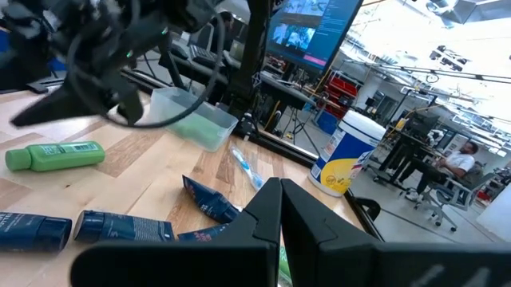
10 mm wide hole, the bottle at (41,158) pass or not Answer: no
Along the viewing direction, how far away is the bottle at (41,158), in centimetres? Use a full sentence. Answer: In camera coordinates, the bottle at (41,158) has a depth of 29.9 cm.
